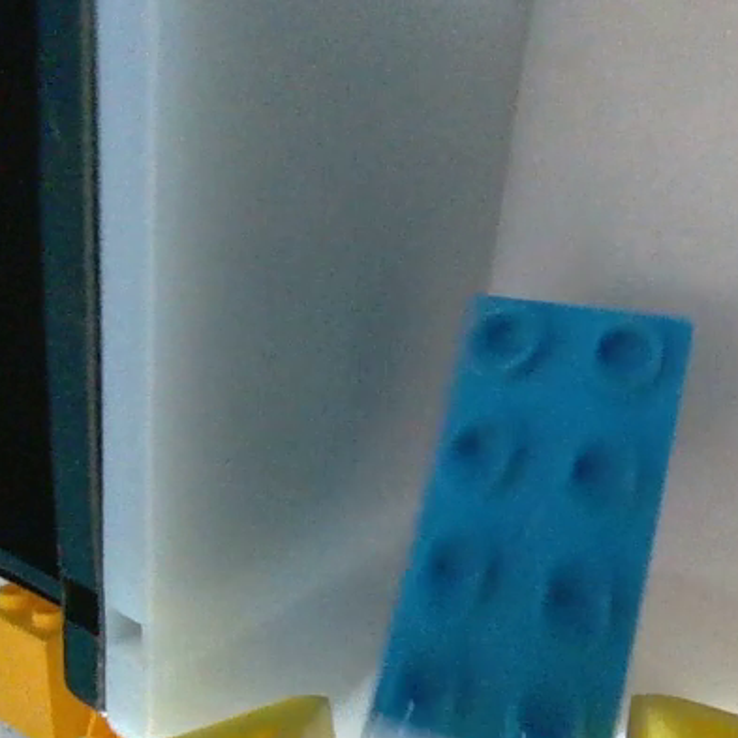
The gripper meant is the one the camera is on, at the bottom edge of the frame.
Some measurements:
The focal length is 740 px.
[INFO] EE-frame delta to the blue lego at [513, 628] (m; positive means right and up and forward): (0.005, 0.009, 0.010)
